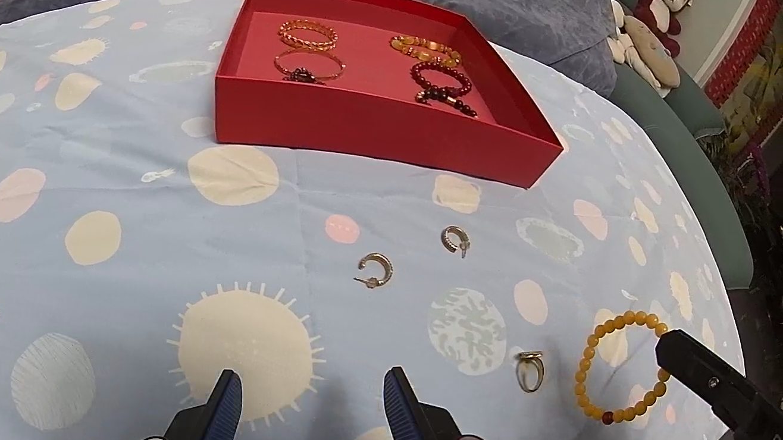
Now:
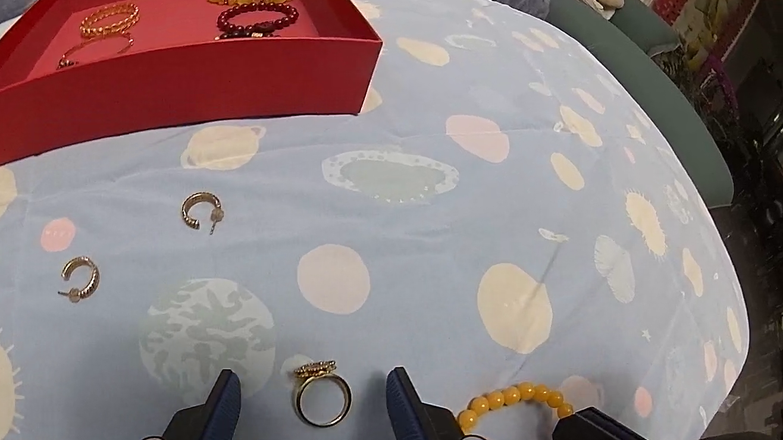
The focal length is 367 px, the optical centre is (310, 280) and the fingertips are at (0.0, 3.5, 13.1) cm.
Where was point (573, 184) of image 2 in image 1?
[640, 261]
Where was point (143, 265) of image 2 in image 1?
[423, 270]
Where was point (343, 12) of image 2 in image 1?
[525, 107]
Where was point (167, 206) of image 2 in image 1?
[432, 230]
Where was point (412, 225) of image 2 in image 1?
[563, 276]
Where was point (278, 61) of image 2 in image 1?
[490, 141]
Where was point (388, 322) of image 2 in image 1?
[556, 334]
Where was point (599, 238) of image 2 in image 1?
[653, 302]
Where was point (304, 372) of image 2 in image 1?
[523, 357]
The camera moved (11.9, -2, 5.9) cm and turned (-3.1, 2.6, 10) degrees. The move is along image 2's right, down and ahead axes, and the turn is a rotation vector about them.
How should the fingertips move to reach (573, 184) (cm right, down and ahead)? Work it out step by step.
In image 1: (640, 261)
Lens distortion: too large to triangulate
Estimated depth ≈ 20.2 cm
Right of the camera ≈ 18.4 cm
Down from the camera ≈ -6.8 cm
From the fingertips = (right, down, depth) − fingertips = (18.4, -6.8, 20.2) − (0.0, 3.5, 13.1) = (18.4, -10.3, 7.1) cm
If I closed now, would that point be between the fingertips? no
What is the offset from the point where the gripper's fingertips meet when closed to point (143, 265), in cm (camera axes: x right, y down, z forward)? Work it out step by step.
In image 1: (423, 270)
Lens distortion: small
With the camera's turn undone = (423, 270) rotated by (3.1, -2.6, -10) degrees = (400, 233)
Disparity in x = 400 − 143 = 257 px
Pixels from centre = 400 − 310 = 90 px
Depth = (focal length × move right − pixels from centre × move ahead) ÷ disparity = (367 × 11.9 − 90 × 5.9) ÷ 257 = (4367.3 − 531) ÷ 257 = 3836.3 ÷ 257 = 14.9 cm
Right of the camera ≈ -7.3 cm
Down from the camera ≈ -0.7 cm
From the fingertips = (right, down, depth) − fingertips = (-7.3, -0.7, 14.9) − (0.0, 3.5, 13.1) = (-7.3, -4.2, 1.8) cm
If I closed now, would that point be between the fingertips? no
